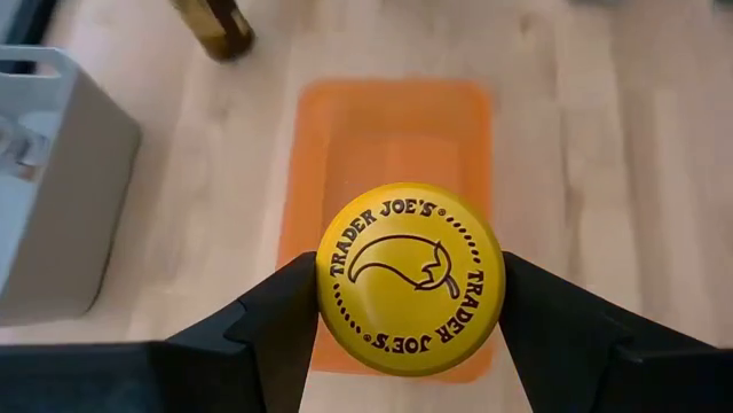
Give me the width of the yellow lid at pixel [410, 263], please. Measure in millimetres. Answer in JSON.
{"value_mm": 46}
depth from camera for the yellow lid at pixel [410, 263]
Measure in millimetres. Answer in JSON.
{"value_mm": 90}
